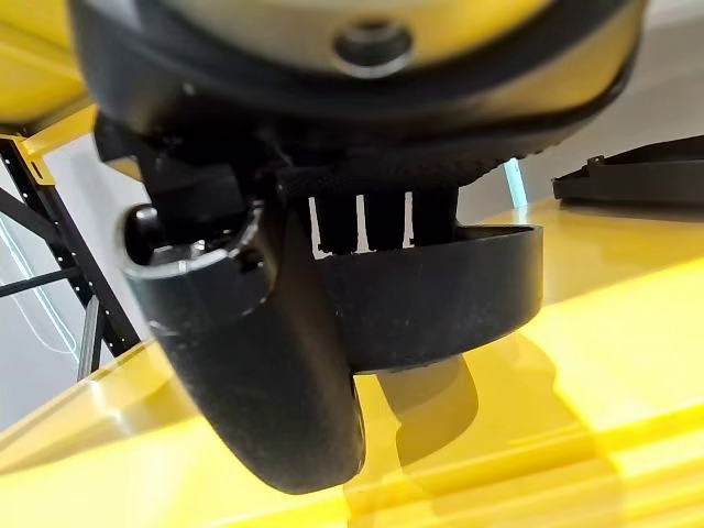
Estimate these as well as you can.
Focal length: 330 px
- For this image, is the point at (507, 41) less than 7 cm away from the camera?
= yes
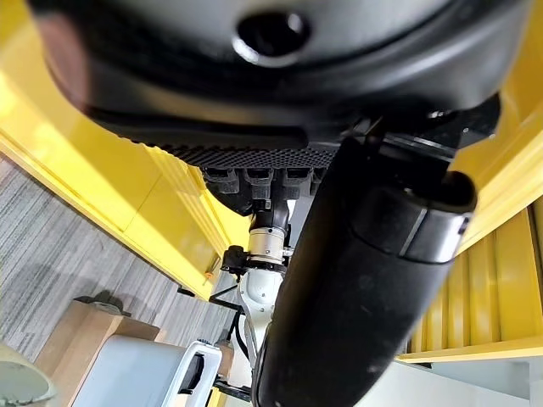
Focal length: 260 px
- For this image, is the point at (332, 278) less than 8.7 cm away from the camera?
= yes
